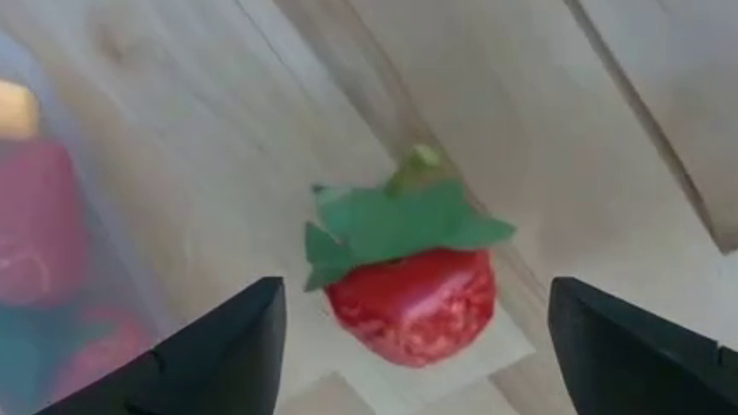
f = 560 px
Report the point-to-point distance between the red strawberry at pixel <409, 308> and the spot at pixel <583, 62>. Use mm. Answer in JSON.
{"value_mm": 56}
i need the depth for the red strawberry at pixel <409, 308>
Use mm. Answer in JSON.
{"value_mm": 97}
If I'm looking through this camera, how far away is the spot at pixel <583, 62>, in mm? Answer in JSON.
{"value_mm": 103}
